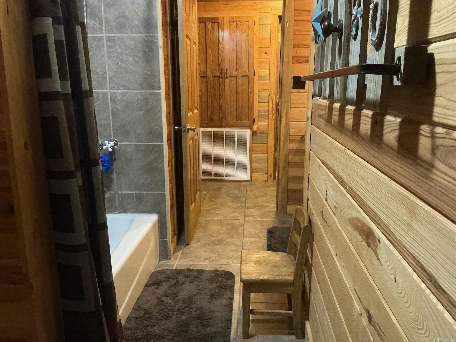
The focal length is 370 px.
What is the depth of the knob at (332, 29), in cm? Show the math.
Edges: (321, 29), (343, 29)
Physical size ≈ 6.0 cm
Size in pixels = 343 - 321 = 22 px
Distance = focal length * physical size / size in pixels = 370 * 6.0 / 22 = 100.9 cm
